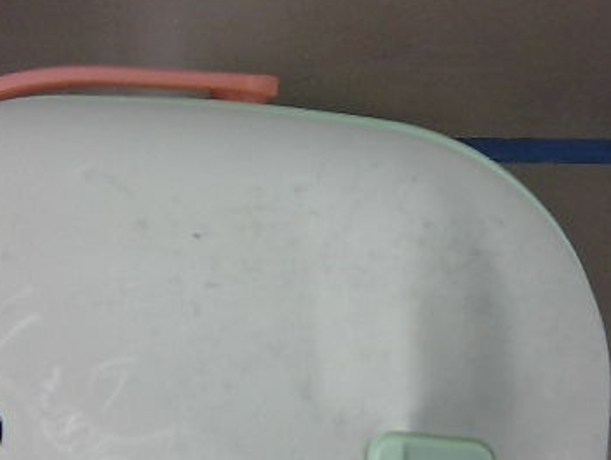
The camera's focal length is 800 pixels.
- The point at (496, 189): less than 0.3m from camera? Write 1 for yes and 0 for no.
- 1
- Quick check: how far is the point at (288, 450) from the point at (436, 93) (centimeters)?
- 20.2cm
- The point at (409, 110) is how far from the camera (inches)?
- 13.1in
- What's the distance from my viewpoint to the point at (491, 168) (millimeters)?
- 171mm
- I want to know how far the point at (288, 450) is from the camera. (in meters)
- 0.164m
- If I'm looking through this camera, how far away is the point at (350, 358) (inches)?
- 6.3in
